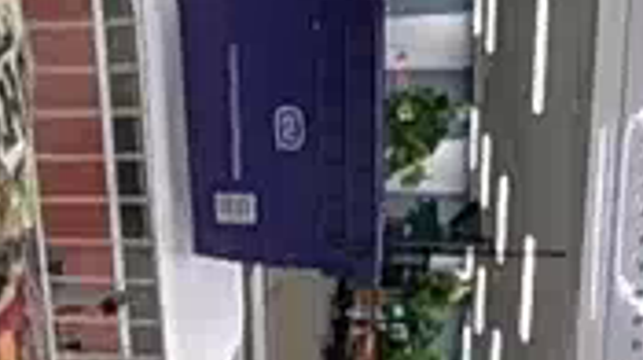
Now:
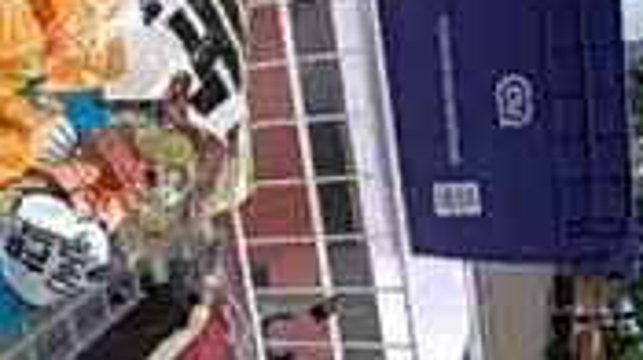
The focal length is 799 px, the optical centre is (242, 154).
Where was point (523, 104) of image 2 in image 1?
[297, 131]
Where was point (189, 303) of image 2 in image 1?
[0, 283]
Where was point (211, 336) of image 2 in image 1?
[15, 309]
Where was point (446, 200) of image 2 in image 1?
[226, 208]
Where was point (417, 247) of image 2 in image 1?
[198, 248]
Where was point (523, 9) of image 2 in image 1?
[301, 51]
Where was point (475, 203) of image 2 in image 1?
[251, 213]
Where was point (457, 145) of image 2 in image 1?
[239, 162]
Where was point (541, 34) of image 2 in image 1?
[314, 74]
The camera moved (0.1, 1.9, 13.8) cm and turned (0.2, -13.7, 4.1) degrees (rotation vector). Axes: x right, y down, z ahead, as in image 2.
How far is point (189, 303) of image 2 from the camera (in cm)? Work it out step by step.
Match in image 1: (0, 283)
Lens distortion: small
Without the rotation = (0, 283) rotated by (-0.2, 13.7, -4.1) degrees = (207, 290)
Disparity in x = 207 - 189 = 18 px
Pixels from centre = 207 - 242 = -35 px
Depth = (focal length * move right - pixels from centre * move ahead) / disparity = (799 * 0.1 - (-35) * 13.8) / 18 = (79.9 - (-483)) / 18 = 562.9 / 18 = 31.3 cm
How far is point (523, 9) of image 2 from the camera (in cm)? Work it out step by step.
Match in image 1: (301, 51)
Lens distortion: small
Without the rotation = (301, 51) rotated by (-0.2, 13.7, -4.1) degrees = (492, 38)
Disparity in x = 492 - 523 = -31 px
Pixels from centre = 492 - 242 = 250 px
Depth = (focal length * move right - pixels from centre * move ahead) / disparity = (799 * 0.1 - 250 * 13.8) / (-31) = (79.9 - 3450) / (-31) = -3370.1 / (-31) = 108.7 cm
